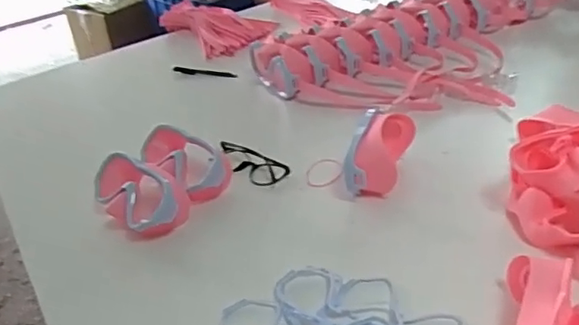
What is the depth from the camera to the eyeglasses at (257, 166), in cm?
84.7
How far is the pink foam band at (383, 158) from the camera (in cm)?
77.6
